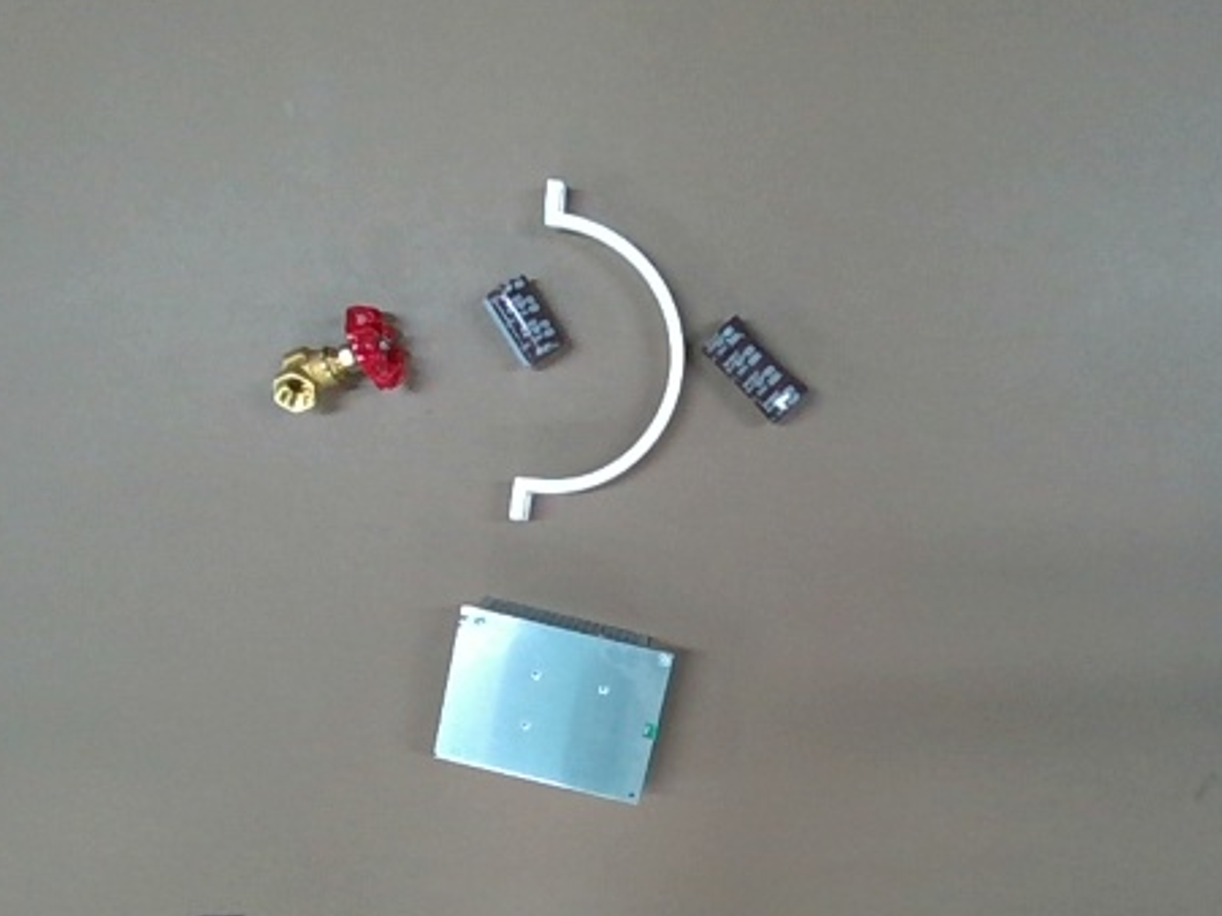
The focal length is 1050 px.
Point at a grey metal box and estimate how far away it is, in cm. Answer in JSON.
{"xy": [551, 695], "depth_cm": 63.5}
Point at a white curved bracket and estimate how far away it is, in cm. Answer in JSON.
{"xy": [556, 218], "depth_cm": 60.4}
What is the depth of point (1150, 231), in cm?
60.3
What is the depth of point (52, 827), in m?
0.715
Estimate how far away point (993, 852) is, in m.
0.673
